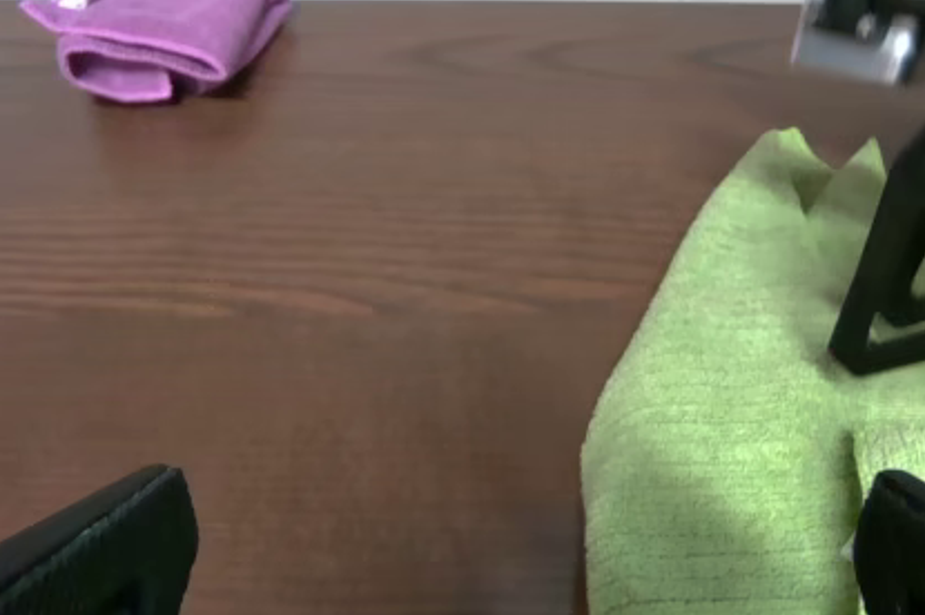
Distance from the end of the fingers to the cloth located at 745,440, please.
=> Distance is 18.9 cm.
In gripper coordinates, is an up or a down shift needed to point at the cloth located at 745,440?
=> The gripper should go down.
